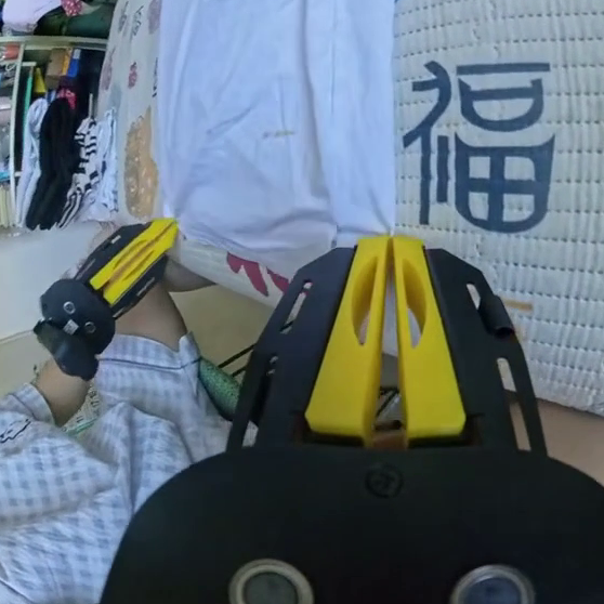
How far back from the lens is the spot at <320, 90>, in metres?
about 0.165 metres
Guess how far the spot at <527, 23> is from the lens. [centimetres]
about 7.3 centimetres
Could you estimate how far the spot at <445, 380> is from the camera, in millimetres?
about 66 millimetres
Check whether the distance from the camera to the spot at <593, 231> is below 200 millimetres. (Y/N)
Y
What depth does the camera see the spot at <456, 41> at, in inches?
about 4.0 inches
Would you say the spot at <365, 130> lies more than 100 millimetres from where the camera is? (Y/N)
Y
